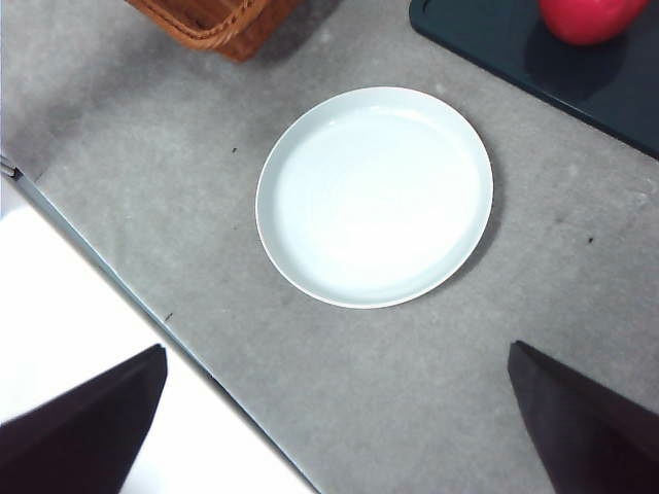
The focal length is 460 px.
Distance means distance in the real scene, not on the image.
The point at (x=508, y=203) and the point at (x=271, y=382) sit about 8.8 inches from each other.
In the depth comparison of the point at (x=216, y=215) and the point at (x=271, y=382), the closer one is the point at (x=271, y=382).
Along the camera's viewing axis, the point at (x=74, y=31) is 20.7 inches out.
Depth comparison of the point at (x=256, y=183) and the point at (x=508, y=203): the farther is the point at (x=256, y=183).
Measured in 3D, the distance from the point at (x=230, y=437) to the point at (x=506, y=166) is 11.5 inches.
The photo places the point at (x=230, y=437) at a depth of 13.6 inches.
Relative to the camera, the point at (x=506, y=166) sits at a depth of 14.1 inches.
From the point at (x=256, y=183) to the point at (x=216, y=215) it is 1.8 inches.
